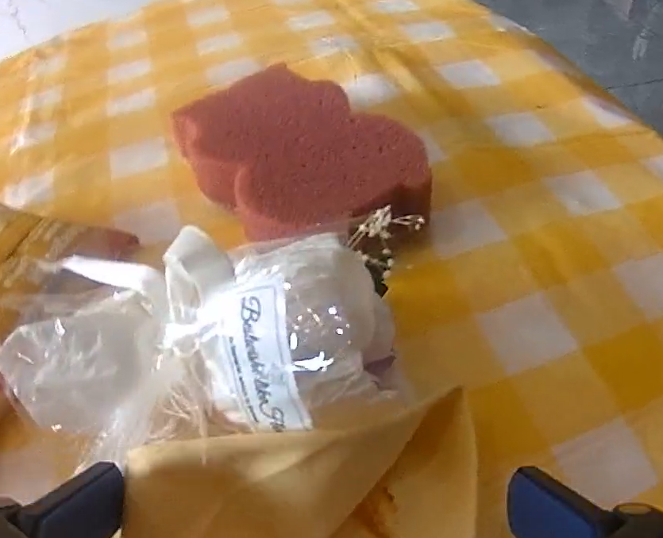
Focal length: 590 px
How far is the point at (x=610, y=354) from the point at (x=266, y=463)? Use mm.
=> 133 mm
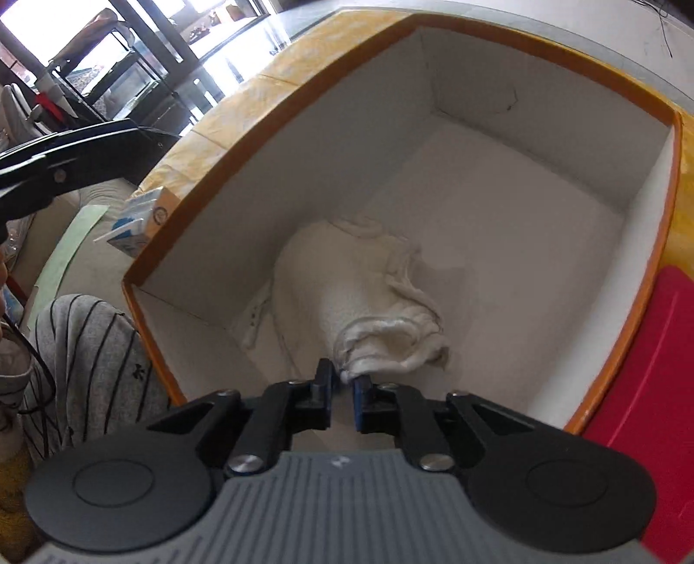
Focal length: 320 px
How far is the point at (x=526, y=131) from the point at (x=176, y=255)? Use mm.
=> 267 mm
